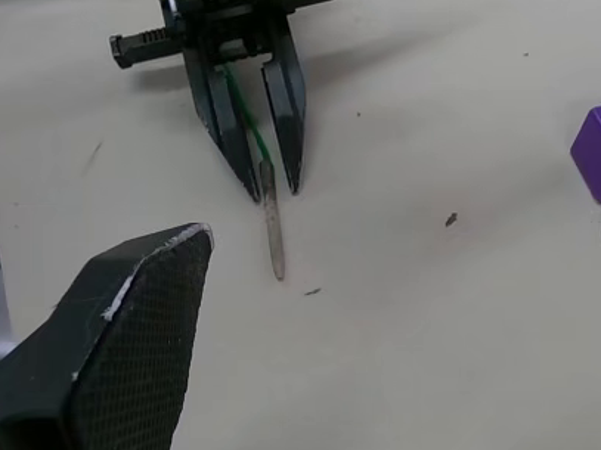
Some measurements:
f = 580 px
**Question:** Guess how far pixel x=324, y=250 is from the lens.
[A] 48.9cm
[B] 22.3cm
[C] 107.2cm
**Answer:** B

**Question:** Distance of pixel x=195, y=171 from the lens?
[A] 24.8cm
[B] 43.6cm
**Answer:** A

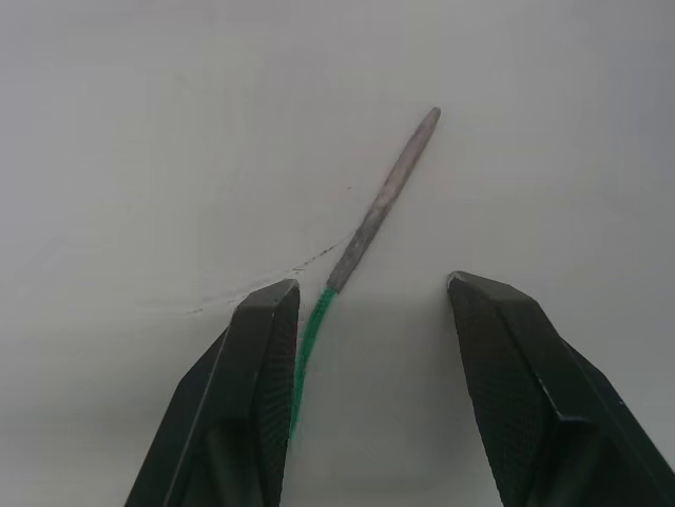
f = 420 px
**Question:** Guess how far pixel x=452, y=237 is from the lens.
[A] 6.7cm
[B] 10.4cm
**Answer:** B

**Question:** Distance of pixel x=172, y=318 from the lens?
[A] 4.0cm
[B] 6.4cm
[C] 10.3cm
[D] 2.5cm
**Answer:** C

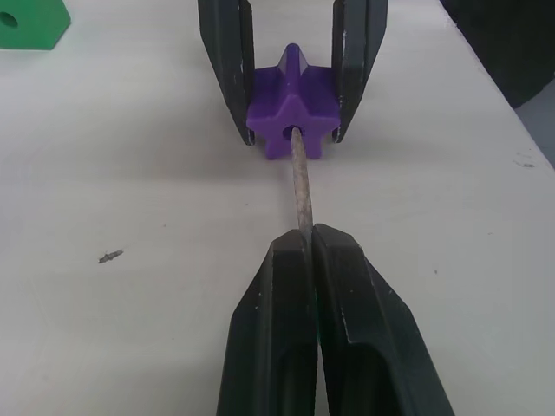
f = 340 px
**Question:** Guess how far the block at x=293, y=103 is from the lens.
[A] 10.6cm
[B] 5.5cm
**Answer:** A

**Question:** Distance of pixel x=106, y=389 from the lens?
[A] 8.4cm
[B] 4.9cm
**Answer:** A

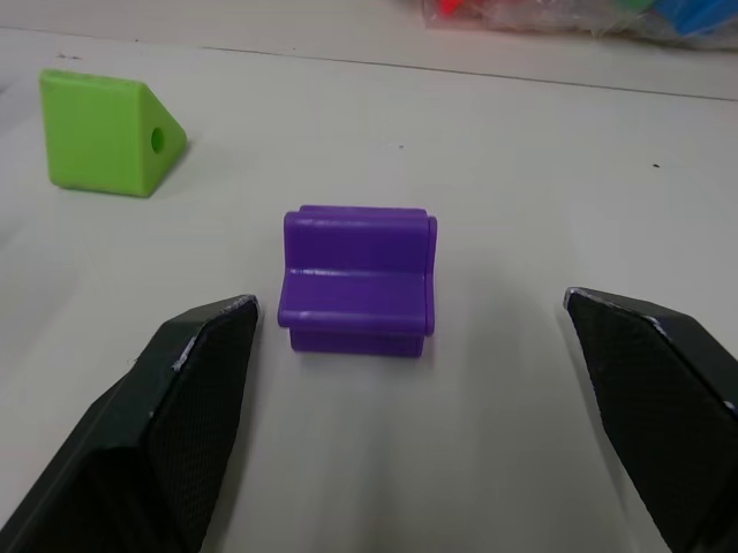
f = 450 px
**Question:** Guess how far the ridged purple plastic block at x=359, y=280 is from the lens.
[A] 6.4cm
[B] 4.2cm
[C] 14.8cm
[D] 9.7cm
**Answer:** D

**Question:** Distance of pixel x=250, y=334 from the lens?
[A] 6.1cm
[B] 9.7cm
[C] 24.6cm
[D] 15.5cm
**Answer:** B

